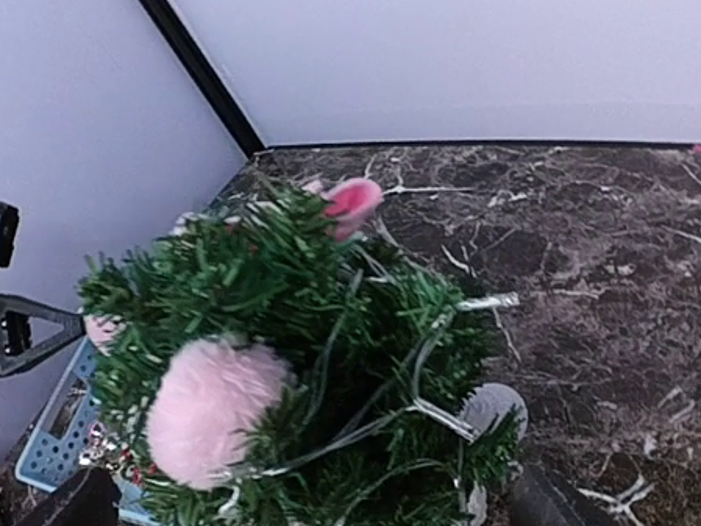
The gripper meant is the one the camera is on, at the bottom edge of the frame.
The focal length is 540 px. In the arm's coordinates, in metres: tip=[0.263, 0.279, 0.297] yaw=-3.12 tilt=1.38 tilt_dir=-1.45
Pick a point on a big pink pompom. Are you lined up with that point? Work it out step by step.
Big pink pompom: at (217, 387)
Going straight down, the gripper lands: below the picture
Gap right in the picture ~ -0.050 m
Gap up in the picture ~ 0.061 m
Picture right, in the arm's axes = (cos(yaw), sin(yaw)) = (cos(-3.12), sin(-3.12)) = (-1.000, -0.022)
Picture up, in the arm's axes = (-sin(yaw), cos(yaw)) = (0.022, -1.000)
Move = gap right * picture right + gap up * picture up = -0.050 * (-1.000, -0.022) + 0.061 * (0.022, -1.000) = (0.051, -0.060) m
Target = tip + move = (0.263, 0.279) + (0.051, -0.060) = (0.314, 0.219) m
Length of the move = sqrt(0.051**2 + (-0.060)**2) = 0.079 m
Lined up (within 0.02 m)? 0.079 >= 0.02, so no
